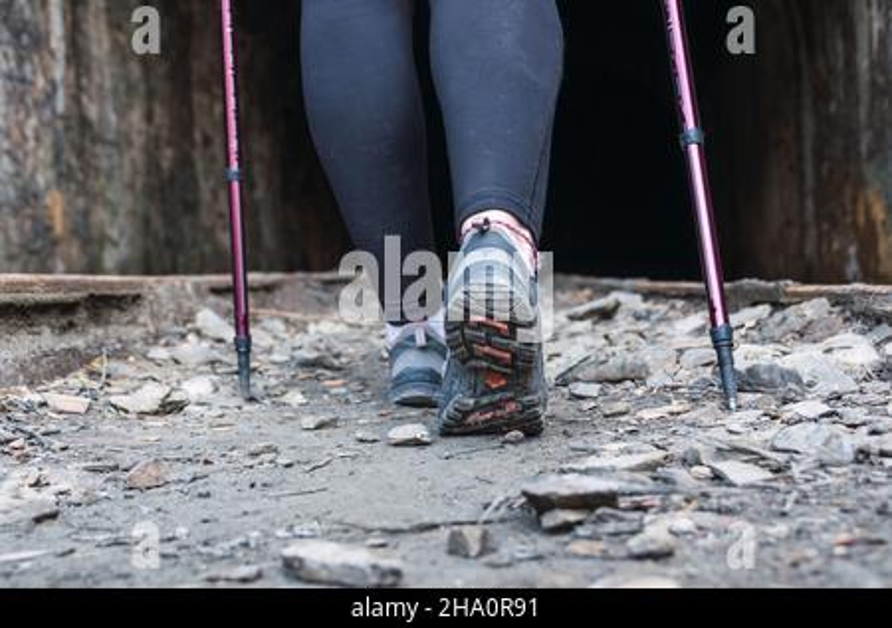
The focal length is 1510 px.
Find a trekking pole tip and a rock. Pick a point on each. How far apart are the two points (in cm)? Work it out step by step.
Trekking pole tip: pixel (726, 363), depth ~ 159.5 cm
Rock: pixel (339, 565), depth ~ 109.1 cm
Difference across the image ~ 39.5 cm
Depth difference = 159.5 - 109.1 = 50.4 cm
Straight-line distance = sqrt(difference across the image**2 + depth difference**2) = sqrt(39.5**2 + 50.4**2) = 64.0 cm
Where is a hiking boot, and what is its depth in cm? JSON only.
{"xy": [492, 341], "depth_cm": 139.7}
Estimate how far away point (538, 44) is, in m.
1.462
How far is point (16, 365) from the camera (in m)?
1.968
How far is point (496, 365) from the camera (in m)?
1.419
